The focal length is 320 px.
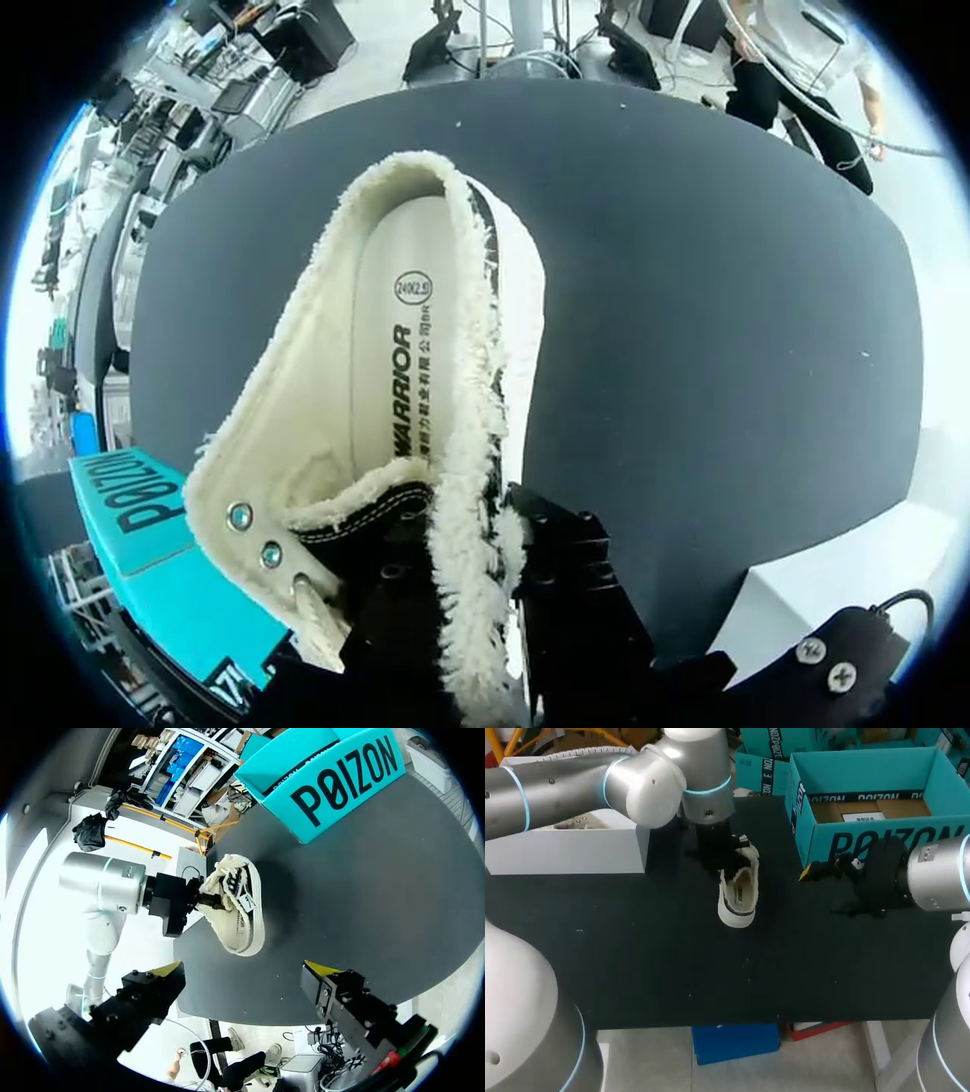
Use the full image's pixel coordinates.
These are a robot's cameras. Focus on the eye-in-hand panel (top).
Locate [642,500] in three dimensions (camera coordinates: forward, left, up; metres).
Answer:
(0.166, -0.087, -0.076)

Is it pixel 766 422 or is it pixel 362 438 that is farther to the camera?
pixel 766 422

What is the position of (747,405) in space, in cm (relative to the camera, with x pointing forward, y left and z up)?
(15.6, -16.1, -2.1)

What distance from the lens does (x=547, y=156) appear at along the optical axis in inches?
6.71

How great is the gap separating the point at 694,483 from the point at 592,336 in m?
0.112

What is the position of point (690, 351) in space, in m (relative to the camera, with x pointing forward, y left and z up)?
(0.161, -0.114, 0.012)

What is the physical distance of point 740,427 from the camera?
0.157m

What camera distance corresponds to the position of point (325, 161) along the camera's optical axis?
7.55 inches

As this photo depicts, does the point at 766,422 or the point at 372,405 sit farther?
the point at 766,422

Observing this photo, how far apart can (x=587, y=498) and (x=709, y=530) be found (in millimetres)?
96

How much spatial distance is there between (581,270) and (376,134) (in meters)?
0.192

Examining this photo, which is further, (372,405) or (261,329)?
(261,329)

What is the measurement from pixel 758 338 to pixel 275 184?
39.6cm

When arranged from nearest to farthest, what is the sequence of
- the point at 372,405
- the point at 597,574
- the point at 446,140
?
the point at 597,574 < the point at 372,405 < the point at 446,140

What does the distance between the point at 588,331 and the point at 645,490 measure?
0.327ft

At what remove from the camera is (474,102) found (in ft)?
0.580

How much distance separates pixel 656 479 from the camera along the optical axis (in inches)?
6.48

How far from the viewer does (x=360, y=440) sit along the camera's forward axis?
0.393ft

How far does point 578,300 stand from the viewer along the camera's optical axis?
16.9cm

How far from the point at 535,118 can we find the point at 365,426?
0.724 feet

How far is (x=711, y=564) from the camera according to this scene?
0.519 ft

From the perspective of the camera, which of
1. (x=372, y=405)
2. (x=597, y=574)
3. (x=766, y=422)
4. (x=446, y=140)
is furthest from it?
(x=446, y=140)

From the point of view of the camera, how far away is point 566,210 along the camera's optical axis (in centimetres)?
16.9
